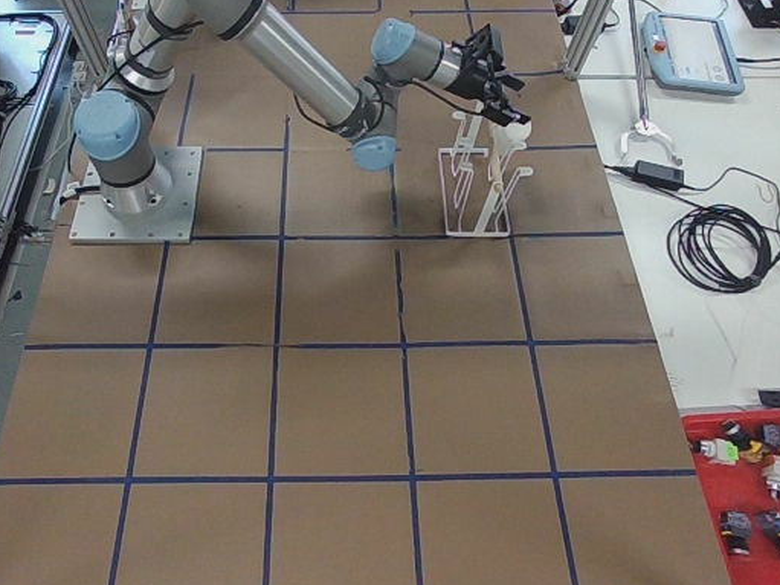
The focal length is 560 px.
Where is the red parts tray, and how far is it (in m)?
(762, 469), 0.998 m
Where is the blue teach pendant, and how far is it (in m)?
(678, 51), 1.519 m
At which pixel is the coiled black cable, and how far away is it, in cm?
(690, 248), 124.1 cm
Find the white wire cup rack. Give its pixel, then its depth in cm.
(473, 203), 121.2 cm
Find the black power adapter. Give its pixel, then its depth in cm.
(657, 173), 132.5 cm
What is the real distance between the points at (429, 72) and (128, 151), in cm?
57.1
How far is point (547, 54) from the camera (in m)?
1.45
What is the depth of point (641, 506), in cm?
91.7
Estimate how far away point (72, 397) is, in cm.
101.6
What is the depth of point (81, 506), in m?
0.93
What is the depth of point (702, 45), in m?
1.53
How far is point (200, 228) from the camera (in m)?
1.19
